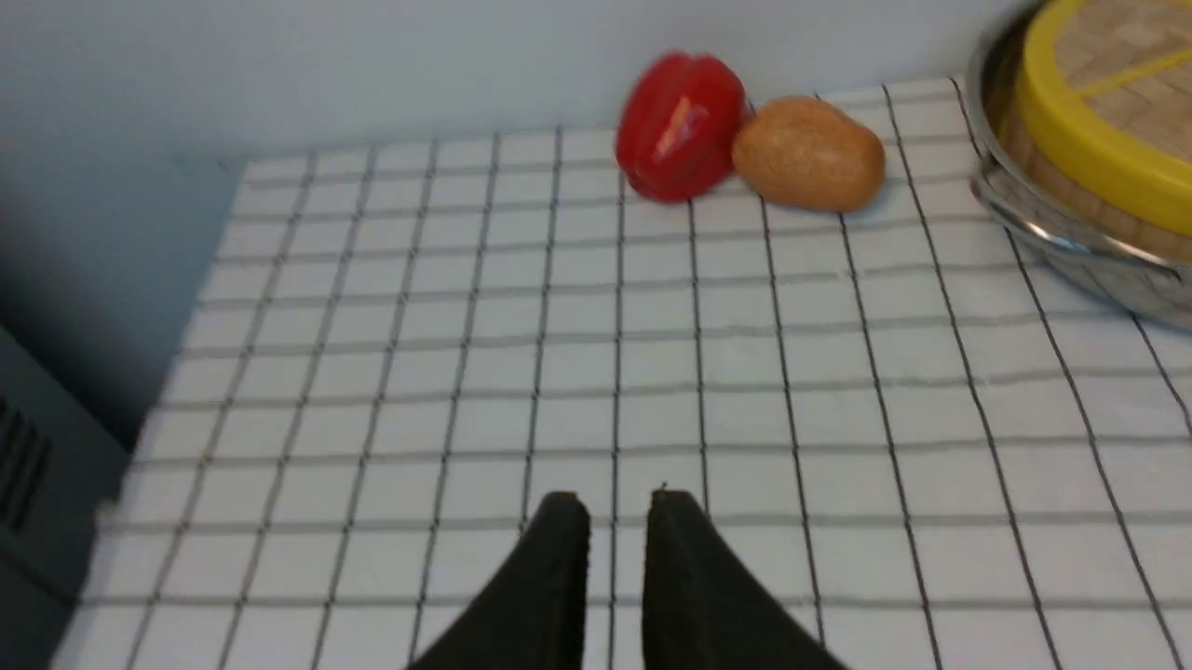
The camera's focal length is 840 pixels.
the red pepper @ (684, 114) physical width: 7.2 centimetres
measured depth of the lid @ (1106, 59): 43.1 centimetres
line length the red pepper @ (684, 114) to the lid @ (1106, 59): 22.3 centimetres
